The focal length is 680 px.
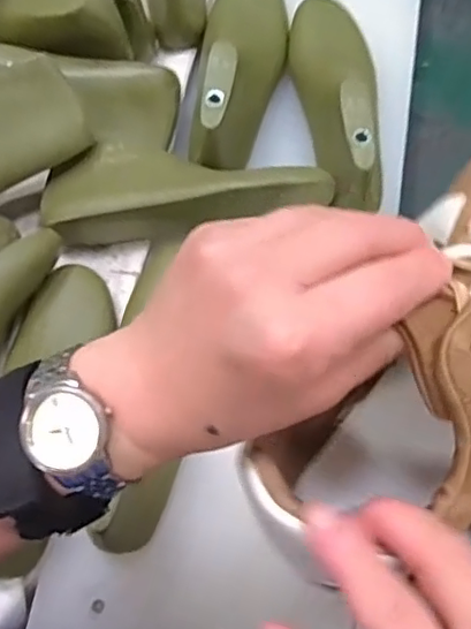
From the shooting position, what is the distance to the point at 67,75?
0.617 m

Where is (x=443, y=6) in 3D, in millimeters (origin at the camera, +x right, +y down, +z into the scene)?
(248, -362, 818)

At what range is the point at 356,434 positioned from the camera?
0.974 ft

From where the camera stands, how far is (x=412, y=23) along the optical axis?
2.479ft

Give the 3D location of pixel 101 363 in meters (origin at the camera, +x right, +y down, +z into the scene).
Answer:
(-0.047, 0.018, 0.243)

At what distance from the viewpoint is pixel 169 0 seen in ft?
2.209

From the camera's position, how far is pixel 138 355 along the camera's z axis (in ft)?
0.769

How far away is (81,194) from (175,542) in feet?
1.007

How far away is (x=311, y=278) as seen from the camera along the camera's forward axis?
0.205 metres

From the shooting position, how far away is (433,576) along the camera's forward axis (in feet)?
0.685

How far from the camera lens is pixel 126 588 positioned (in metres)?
0.512

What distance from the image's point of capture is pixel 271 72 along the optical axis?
687 millimetres

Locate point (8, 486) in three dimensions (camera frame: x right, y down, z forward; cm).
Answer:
(-7.8, 6.0, 23.5)

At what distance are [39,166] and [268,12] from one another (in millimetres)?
281
